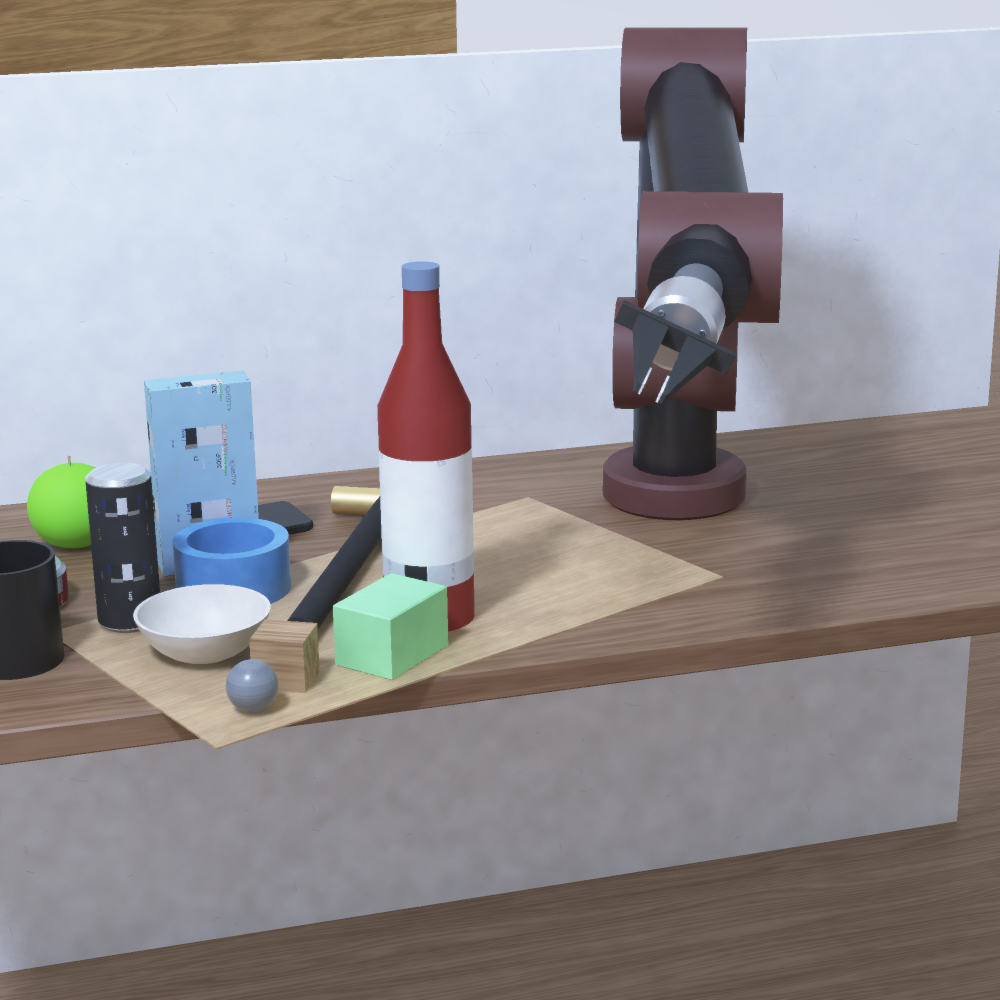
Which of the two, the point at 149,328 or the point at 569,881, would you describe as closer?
the point at 149,328

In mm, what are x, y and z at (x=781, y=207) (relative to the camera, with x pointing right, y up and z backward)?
(228, 237, -1598)

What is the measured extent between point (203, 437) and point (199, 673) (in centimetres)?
25.5

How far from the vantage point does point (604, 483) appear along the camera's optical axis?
1.922 metres

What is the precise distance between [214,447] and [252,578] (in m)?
0.134

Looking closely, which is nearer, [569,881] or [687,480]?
[687,480]

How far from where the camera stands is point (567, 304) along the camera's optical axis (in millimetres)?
2193

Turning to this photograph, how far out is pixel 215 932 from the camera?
2331 mm

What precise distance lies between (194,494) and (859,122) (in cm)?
92.6

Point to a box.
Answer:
(199,453)

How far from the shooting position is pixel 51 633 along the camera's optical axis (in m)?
1.567

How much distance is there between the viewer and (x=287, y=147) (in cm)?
205.2

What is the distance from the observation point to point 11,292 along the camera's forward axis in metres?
2.023

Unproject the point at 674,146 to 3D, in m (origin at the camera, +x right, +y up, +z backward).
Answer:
(0.152, 0.308, -1.719)

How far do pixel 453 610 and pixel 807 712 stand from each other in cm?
94.6

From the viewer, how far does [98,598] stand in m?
1.634

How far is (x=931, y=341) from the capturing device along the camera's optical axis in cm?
233.3
